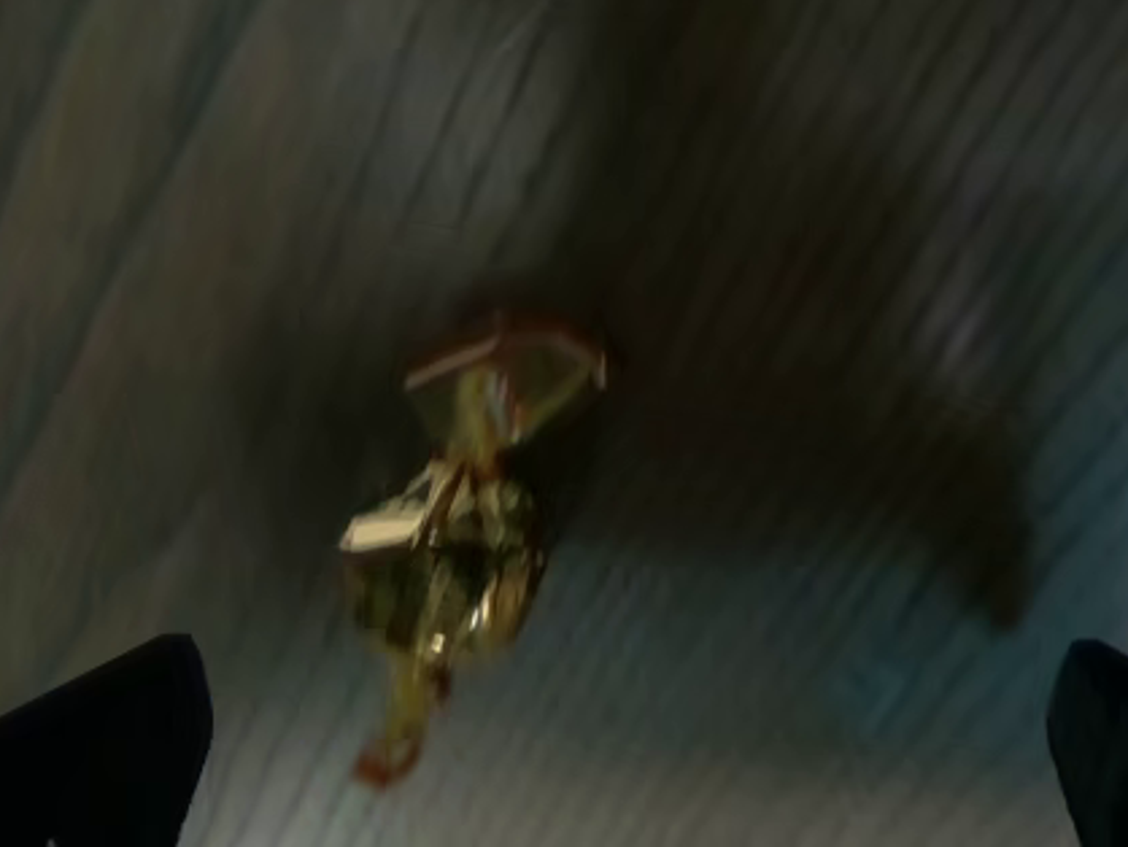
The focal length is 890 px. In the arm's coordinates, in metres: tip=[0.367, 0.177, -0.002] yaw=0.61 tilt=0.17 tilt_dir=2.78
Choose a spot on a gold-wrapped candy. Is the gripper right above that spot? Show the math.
Gold-wrapped candy: at (452, 554)
Where the gripper would land: (654, 573)
Gap right in the picture ≈ -0.022 m
Gap up in the picture ≈ 0.008 m
Picture right, in the arm's axes = (cos(yaw), sin(yaw)) = (cos(0.61), sin(0.61)) = (0.820, 0.573)
Picture up, in the arm's axes = (-sin(yaw), cos(yaw)) = (-0.573, 0.820)
Move = gap right × picture right + gap up × picture up = -0.022 × (0.820, 0.573) + 0.008 × (-0.573, 0.820) = (-0.023, -0.006) m
New position = tip + move = (0.367, 0.177) + (-0.023, -0.006) = (0.344, 0.171) m
Distance to move = √((-0.023)² + (-0.006)²) = 0.024 m
Lined up (within 0.02 m)? 0.024 ≥ 0.02, so no
